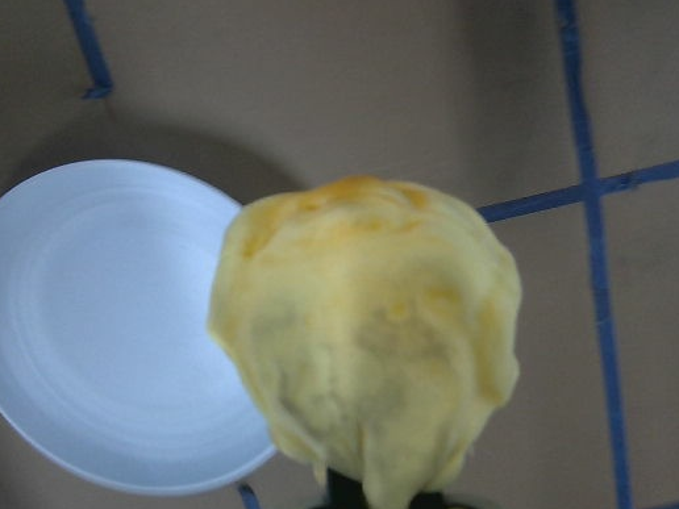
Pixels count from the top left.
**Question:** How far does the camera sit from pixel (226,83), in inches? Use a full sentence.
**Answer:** Pixel (226,83) sits 12.6 inches from the camera.

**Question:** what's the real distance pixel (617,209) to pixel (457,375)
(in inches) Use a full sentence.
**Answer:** The vector from pixel (617,209) to pixel (457,375) has a length of 10.3 inches.

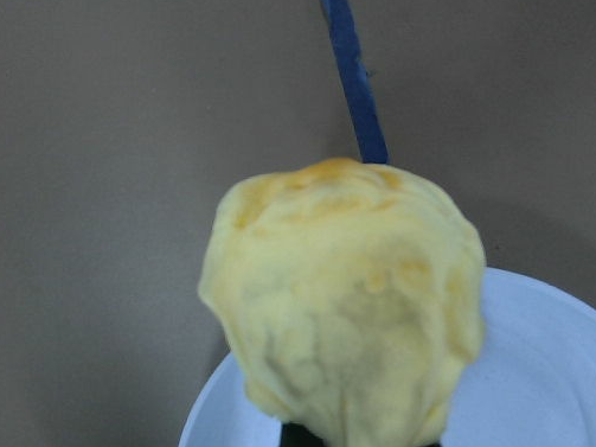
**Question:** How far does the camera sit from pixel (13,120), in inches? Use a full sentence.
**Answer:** Pixel (13,120) sits 8.7 inches from the camera.

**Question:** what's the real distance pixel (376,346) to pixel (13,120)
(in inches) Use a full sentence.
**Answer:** The vector from pixel (376,346) to pixel (13,120) has a length of 7.0 inches.

